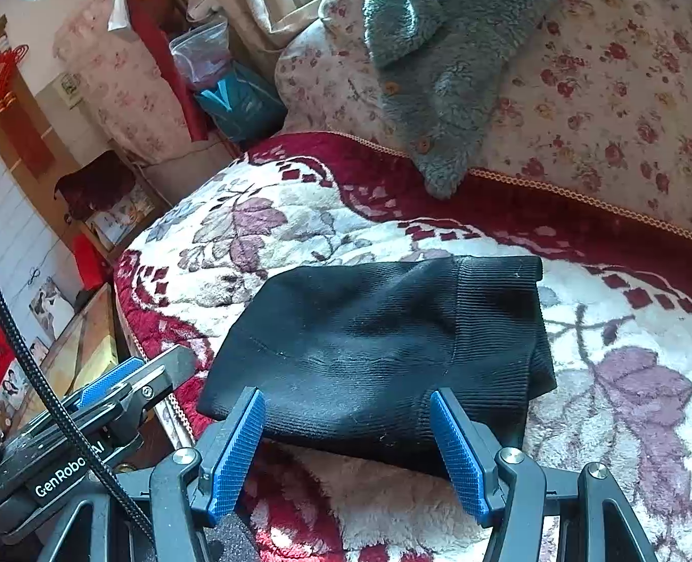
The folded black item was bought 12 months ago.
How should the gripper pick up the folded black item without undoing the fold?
Pinch all layers together and lift gently.
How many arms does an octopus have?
An octopus has eight arms.
I'm trying to figure out if the spot at pixel (569, 151) or the spot at pixel (443, 555) is closer to the camera. Which?
spot at pixel (443, 555)
farther from camera: the pants near (391, 344) or the spot at pixel (507, 75)?
spot at pixel (507, 75)
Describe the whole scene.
A folded black ribbed garment lies on a plush cover with a red, white and purple floral pattern. Behind it, a fuzzy grey-green jacket hangs over flowered upholstery, and some bags sit in the corner. Gripper jaws with blue pads reach in from the bottom of the picture.
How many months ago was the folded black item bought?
It was bought 12 months ago.
Along the viewing direction, how far away is the spot at pixel (548, 420), in mm?
152
So how far is the spot at pixel (569, 151) from the pants near (391, 344), in mm?
326
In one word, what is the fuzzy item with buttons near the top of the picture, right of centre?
Jacket
